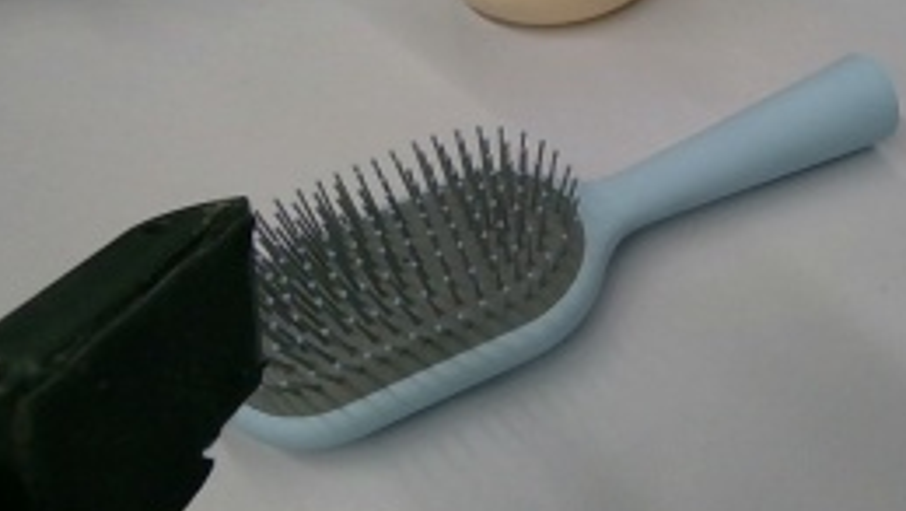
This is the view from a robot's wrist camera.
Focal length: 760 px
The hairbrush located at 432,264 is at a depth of 21.3cm.
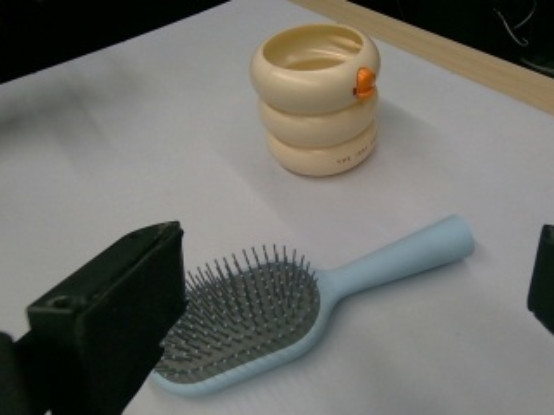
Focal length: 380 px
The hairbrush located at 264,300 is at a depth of 23.6cm.
